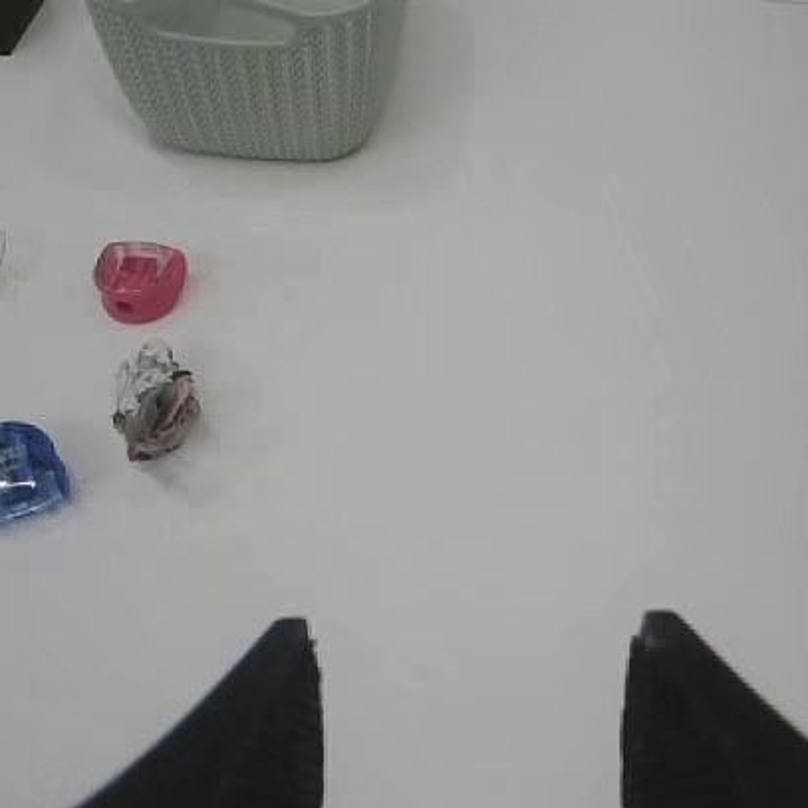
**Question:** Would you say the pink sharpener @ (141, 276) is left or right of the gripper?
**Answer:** left

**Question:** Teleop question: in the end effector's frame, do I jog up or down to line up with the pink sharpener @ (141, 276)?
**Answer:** down

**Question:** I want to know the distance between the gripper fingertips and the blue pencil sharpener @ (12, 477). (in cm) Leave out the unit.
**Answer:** 30.9

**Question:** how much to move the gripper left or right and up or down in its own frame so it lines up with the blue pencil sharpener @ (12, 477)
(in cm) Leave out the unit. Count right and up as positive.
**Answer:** [-17.0, -9.5]

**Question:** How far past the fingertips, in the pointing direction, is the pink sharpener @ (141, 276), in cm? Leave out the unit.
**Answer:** 33.6

